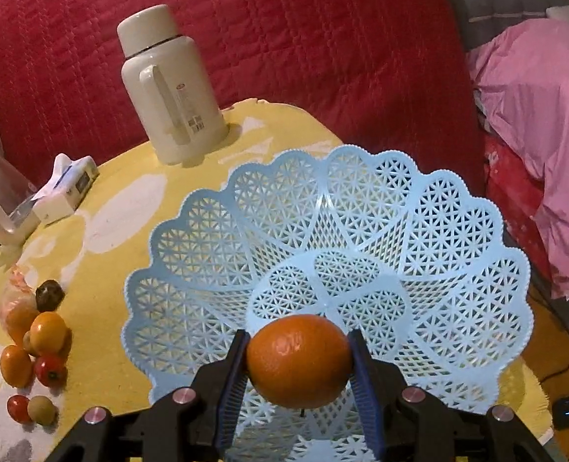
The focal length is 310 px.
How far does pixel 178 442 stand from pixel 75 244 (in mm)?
387

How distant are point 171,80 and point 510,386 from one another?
47.2cm

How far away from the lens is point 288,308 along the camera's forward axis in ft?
0.612

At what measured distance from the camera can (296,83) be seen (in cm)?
85.8

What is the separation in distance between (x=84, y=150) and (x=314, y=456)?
3.636 ft

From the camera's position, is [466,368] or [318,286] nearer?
[466,368]

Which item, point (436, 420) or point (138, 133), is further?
point (138, 133)

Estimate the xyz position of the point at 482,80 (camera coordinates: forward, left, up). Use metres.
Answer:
(0.919, -0.775, 0.630)

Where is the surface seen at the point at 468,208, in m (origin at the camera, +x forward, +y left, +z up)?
(0.166, -0.115, 0.017)

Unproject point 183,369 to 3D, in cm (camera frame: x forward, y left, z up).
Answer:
(13.2, 5.1, -6.7)

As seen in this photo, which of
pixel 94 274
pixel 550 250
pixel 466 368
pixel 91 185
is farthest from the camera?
pixel 550 250

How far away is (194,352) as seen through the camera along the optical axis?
0.148 metres

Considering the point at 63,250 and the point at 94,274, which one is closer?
the point at 94,274

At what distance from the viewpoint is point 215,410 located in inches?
2.72

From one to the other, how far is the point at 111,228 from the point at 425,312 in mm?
353

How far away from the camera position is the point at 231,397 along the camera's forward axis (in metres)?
0.080

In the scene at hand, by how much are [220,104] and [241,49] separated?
0.188 m

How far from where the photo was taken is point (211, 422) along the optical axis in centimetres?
6.5

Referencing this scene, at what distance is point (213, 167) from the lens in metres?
0.376

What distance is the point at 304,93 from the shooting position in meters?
0.869

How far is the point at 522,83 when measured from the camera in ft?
2.302

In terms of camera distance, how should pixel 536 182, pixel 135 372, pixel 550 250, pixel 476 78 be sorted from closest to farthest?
pixel 135 372 < pixel 550 250 < pixel 536 182 < pixel 476 78

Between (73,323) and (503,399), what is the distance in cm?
34.7
